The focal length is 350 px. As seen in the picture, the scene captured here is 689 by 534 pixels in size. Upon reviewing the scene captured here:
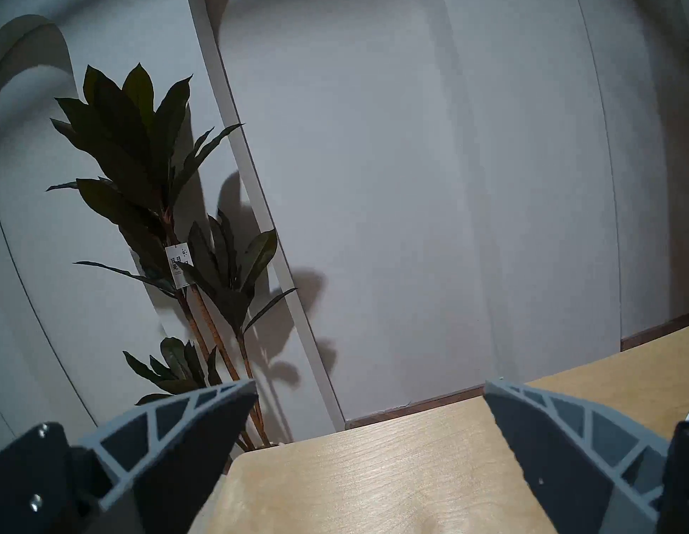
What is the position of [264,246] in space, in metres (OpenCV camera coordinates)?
(-0.255, -0.066, 1.103)

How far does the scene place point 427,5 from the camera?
1161 mm

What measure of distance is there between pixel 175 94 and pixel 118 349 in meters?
1.269

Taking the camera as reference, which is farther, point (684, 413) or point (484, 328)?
point (484, 328)

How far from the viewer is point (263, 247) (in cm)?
110.5

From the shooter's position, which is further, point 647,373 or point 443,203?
point 443,203

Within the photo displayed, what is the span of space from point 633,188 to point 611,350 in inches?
28.41

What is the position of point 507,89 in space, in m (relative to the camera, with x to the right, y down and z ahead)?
(0.535, -0.601, 1.074)

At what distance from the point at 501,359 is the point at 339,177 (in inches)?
41.92

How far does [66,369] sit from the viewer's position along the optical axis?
1.625 m

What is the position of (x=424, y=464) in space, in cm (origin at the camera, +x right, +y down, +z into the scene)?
(8.9, 22.5, 36.5)

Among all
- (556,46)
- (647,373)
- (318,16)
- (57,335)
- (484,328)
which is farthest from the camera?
(57,335)

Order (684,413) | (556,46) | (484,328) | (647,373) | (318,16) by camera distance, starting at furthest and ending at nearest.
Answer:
(484,328) > (318,16) > (556,46) > (647,373) > (684,413)

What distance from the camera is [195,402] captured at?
8.9 centimetres

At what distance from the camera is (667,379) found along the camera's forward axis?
341mm

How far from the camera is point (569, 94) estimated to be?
1.062 meters

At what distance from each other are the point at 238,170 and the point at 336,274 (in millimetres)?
551

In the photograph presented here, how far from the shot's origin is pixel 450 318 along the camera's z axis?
1.474m

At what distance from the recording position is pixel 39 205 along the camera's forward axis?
1.416 m

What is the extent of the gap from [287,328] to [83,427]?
135.6cm

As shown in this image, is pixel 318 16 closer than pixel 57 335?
Yes

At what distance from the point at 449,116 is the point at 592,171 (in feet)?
1.857

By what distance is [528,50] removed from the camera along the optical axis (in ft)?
3.407
